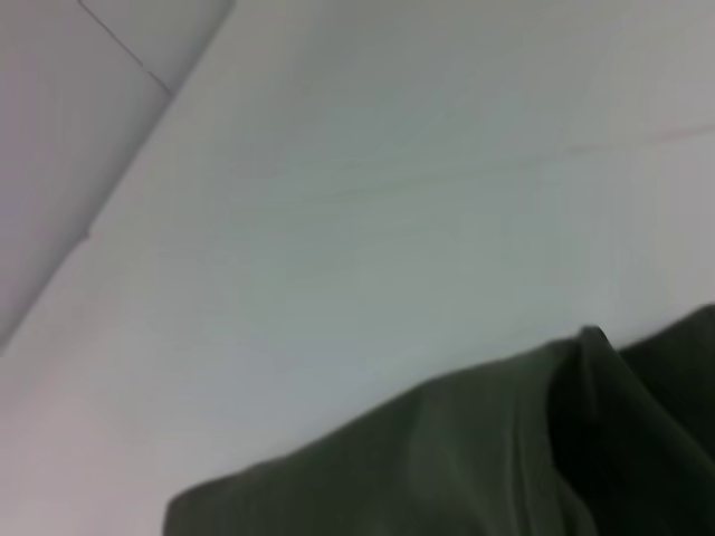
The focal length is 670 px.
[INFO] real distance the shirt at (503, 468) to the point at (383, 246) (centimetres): 17.7
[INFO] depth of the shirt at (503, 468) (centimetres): 27.7
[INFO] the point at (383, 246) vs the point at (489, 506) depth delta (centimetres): 14.9
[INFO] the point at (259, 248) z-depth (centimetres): 51.2
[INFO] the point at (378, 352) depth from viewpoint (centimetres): 36.5
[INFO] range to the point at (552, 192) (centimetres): 35.9
